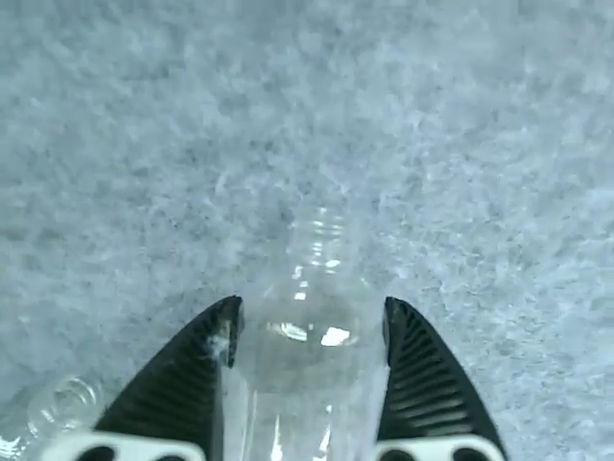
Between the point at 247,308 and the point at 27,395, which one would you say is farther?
the point at 27,395

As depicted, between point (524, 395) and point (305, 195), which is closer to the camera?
point (305, 195)

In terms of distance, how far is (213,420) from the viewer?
84mm

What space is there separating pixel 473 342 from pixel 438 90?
3.26 inches

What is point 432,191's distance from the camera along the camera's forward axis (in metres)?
0.12

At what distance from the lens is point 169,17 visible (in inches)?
4.12

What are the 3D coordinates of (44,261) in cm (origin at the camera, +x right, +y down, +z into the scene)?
(-8.8, 1.0, 14.0)

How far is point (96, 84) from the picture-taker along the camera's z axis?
113mm

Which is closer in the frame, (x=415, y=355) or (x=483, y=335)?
(x=415, y=355)

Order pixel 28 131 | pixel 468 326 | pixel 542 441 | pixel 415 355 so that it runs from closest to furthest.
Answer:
pixel 415 355, pixel 28 131, pixel 468 326, pixel 542 441

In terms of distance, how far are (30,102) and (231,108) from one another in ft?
0.18

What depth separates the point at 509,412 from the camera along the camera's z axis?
0.516 feet

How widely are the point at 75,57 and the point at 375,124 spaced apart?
7.8 cm

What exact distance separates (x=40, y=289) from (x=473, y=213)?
14.1 centimetres

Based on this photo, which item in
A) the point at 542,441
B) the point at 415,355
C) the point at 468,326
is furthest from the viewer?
the point at 542,441

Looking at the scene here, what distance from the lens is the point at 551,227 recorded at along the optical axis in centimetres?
12.3

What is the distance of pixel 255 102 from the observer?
0.11 metres

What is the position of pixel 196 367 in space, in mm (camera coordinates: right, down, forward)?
(-27, 30, 95)

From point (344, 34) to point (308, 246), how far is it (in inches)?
2.32

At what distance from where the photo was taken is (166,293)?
143 millimetres

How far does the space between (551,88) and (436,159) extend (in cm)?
3.2

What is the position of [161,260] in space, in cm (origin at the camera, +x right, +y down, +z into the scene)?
(-4.9, 0.9, 13.7)

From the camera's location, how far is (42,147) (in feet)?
0.40
